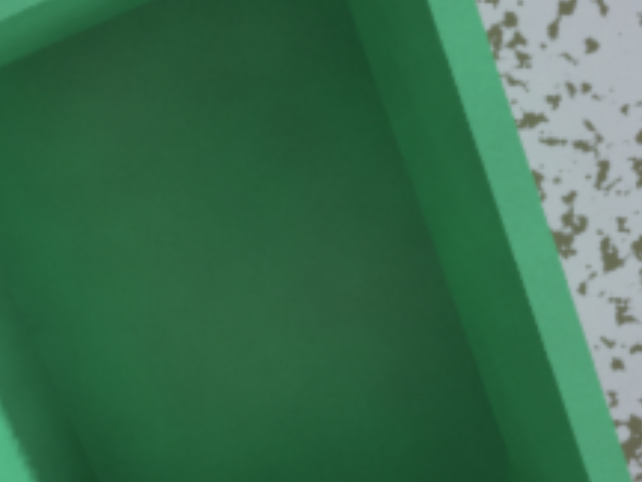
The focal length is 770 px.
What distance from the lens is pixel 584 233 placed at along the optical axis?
0.649 feet

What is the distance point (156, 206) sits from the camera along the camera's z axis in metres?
0.184

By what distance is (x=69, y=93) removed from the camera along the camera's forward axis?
0.174 meters

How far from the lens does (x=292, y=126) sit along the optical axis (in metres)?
0.181

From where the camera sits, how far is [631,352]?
0.681 feet

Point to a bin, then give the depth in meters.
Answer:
(197, 307), 0.192 meters
